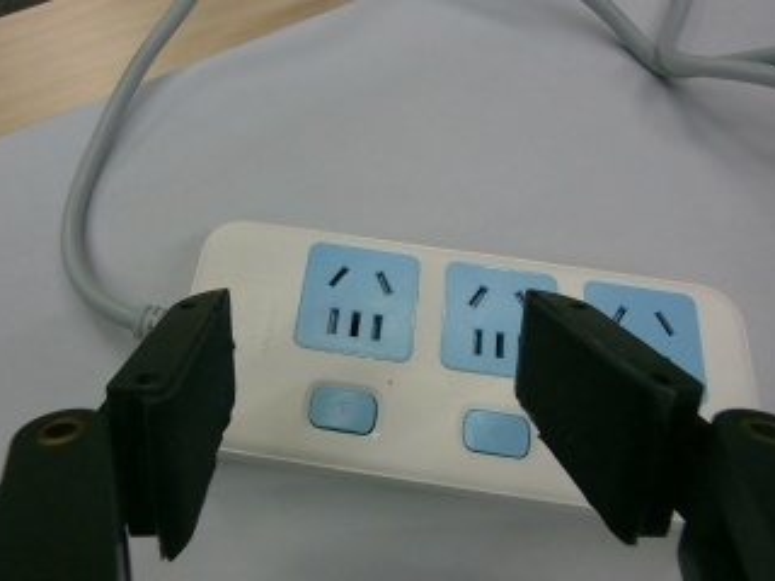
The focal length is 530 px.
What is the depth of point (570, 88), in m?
0.235
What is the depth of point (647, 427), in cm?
7.0
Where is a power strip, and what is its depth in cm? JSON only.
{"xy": [379, 320], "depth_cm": 15.6}
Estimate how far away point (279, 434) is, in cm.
14.4
